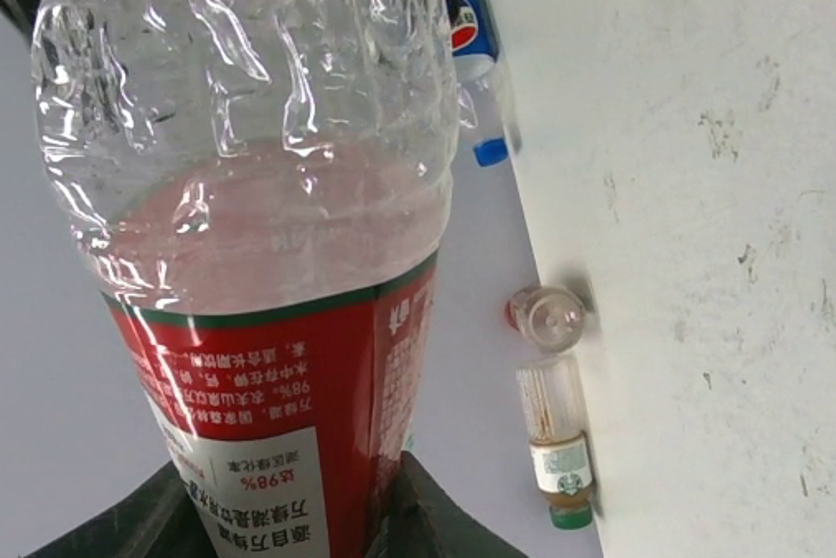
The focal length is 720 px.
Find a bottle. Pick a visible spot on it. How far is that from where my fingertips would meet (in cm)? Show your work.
Where the fingertips would meet: at (304, 461), depth ≈ 14.9 cm
Bottle: at (549, 380), depth ≈ 67.6 cm
Forward = object depth - fingertip depth = 67.6 - 14.9 = 52.7 cm
Right of the fingertips ≈ 21.5 cm
Down from the fingertips ≈ -1.7 cm
Distance = √(forward² + right² + down²) = √(52.7² + 21.5² + (-1.7)²) = 56.9 cm
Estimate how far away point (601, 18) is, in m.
0.47
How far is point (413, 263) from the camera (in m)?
0.09
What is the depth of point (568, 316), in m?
0.61
